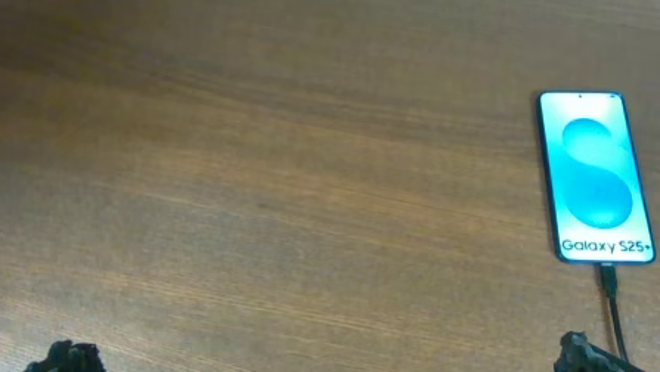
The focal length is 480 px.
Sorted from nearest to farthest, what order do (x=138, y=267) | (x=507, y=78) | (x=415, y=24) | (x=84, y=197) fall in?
(x=138, y=267), (x=84, y=197), (x=507, y=78), (x=415, y=24)

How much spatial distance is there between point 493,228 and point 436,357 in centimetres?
11.5

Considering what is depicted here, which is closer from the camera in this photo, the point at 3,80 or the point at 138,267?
the point at 138,267

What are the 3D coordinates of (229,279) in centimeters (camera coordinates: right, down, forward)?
(-8.0, 7.5, 38.1)

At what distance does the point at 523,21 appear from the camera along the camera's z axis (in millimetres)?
473

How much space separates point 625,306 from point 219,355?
31.3cm

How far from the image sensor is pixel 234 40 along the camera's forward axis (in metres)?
0.475

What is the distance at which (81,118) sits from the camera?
445mm

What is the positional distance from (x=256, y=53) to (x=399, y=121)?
0.155 m

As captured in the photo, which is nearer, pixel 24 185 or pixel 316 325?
pixel 316 325

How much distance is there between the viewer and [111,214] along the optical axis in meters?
0.406

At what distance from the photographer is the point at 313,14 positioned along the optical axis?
485mm

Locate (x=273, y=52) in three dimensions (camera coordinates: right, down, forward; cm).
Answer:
(-5.4, -12.9, 46.8)

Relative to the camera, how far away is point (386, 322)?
364mm

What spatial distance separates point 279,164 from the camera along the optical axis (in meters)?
0.420

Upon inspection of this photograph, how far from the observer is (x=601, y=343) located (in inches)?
13.84

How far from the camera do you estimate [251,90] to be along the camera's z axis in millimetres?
451

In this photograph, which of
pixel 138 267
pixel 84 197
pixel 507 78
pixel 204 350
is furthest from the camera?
pixel 507 78

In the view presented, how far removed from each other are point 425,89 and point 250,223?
0.202m

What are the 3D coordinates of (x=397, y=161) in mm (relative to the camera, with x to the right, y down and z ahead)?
(59, -21, 417)

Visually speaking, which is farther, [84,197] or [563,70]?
[563,70]

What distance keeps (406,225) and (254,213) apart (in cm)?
12.7

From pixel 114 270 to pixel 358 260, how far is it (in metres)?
0.197
